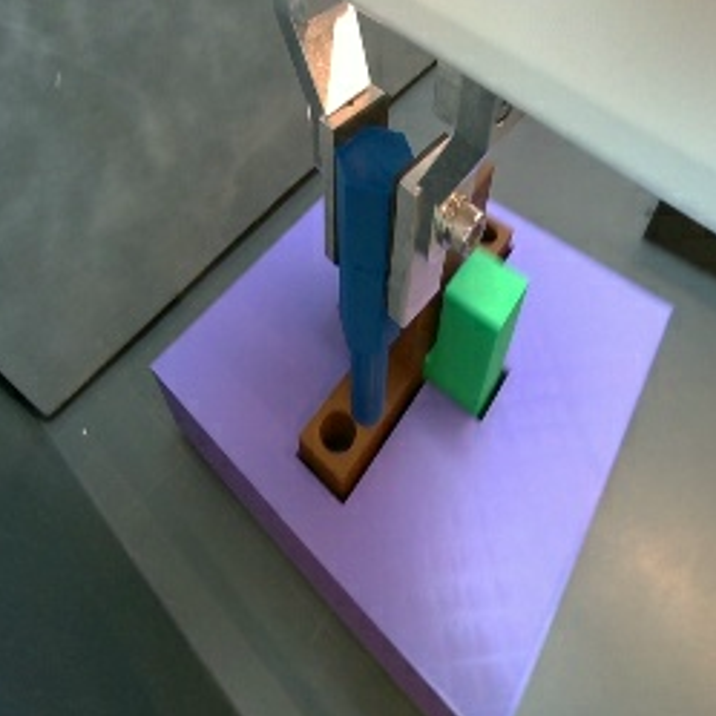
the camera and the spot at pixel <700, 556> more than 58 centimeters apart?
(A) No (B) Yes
A
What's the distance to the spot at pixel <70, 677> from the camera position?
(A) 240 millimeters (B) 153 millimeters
B
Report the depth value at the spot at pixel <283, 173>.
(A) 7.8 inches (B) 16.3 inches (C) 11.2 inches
B
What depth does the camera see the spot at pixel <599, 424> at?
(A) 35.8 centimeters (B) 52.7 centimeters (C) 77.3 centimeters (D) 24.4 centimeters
D
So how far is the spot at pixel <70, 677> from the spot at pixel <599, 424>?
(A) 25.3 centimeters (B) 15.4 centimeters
A
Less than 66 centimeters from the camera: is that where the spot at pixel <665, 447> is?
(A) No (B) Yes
B
